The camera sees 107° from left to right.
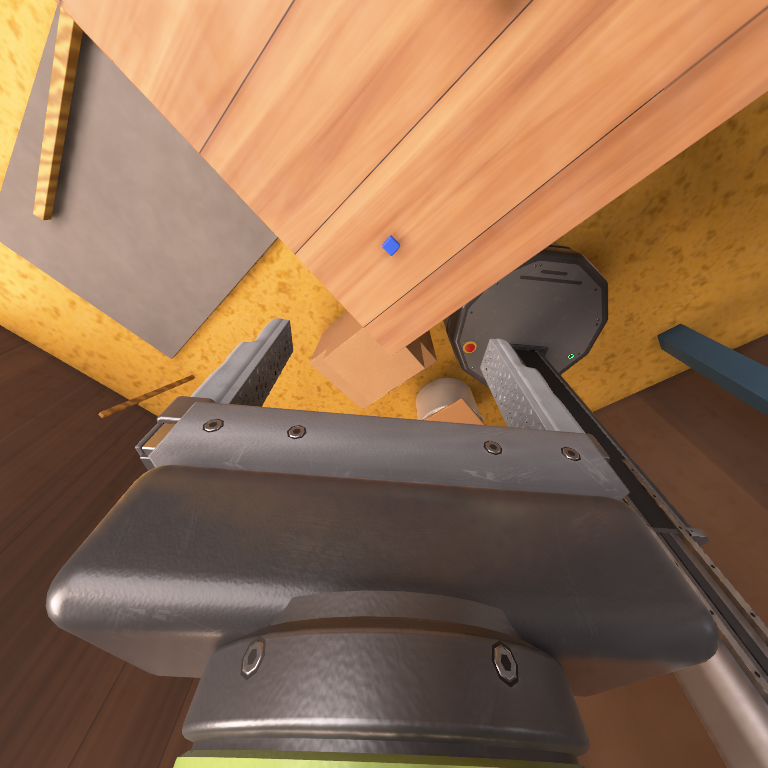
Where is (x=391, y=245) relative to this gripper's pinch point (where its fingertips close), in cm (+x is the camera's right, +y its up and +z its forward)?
(0.7, 15.7, 20.4)

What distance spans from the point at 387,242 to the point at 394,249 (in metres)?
0.01

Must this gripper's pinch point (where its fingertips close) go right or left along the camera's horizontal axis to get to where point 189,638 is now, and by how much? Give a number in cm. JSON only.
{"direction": "left", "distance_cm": 3.3}

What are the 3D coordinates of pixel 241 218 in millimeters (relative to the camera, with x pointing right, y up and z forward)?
(-505, 586, 1001)

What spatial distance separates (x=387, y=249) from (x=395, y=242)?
1.3 cm

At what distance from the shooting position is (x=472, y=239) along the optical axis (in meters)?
0.37

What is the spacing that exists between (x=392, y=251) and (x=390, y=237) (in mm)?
17

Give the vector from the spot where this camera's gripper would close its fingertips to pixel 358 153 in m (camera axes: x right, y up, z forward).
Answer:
(-0.032, 0.240, 0.160)

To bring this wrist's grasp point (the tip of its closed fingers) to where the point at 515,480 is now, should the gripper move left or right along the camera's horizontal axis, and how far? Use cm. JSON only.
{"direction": "right", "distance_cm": 2.7}

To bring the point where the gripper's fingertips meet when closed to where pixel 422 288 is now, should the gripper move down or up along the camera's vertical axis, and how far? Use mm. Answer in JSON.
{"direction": "up", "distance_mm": 116}

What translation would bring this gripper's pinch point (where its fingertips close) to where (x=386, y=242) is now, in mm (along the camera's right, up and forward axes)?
(0, 160, 203)

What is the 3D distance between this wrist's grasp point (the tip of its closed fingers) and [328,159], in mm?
295

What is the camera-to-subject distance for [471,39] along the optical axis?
27.0 centimetres

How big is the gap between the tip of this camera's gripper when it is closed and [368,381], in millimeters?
732

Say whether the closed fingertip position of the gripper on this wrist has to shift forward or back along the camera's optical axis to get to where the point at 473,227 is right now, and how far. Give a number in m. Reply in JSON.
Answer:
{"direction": "forward", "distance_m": 0.201}

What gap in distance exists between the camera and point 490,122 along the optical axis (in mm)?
305

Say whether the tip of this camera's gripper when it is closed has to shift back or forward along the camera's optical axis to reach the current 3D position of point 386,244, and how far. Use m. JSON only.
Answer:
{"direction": "forward", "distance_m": 0.204}

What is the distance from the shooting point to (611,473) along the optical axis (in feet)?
0.23

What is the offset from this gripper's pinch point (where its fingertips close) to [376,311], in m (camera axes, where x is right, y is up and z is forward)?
(-0.015, 0.088, 0.270)

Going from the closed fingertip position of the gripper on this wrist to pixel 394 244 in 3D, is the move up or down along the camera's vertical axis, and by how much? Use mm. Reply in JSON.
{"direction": "up", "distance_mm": 158}
